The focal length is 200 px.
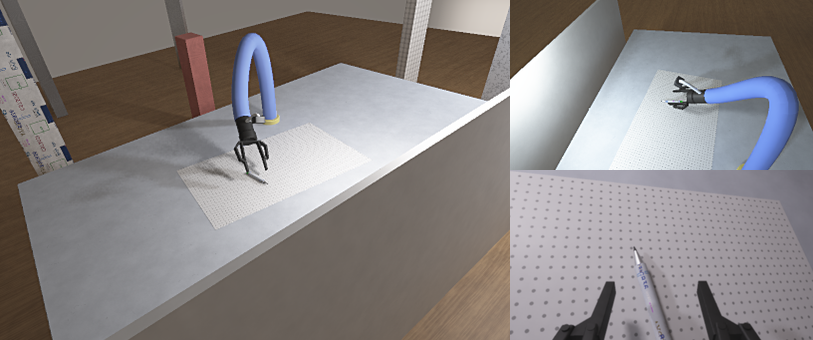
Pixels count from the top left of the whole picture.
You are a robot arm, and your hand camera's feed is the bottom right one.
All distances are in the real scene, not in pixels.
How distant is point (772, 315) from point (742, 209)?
14.9 cm

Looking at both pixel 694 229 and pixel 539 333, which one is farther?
pixel 694 229

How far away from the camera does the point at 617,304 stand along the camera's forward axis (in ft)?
0.611

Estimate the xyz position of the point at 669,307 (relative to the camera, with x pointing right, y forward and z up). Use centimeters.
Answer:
(0.8, 19.9, -5.2)

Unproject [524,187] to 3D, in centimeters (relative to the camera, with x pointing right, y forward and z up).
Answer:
(-14.8, 21.1, 7.4)

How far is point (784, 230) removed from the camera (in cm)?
29.6

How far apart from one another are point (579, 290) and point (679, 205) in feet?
0.523

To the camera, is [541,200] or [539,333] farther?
[541,200]

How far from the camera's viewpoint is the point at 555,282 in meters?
0.179

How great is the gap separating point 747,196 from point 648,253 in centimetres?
19.5

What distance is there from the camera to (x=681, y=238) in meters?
0.239

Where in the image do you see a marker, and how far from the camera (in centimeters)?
(653, 306), 18.2 centimeters

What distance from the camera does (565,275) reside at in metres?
0.184

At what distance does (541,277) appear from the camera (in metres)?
0.178

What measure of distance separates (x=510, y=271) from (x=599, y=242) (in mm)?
80

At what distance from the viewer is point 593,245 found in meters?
0.204

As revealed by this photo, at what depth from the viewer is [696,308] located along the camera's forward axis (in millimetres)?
206

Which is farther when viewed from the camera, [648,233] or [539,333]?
[648,233]
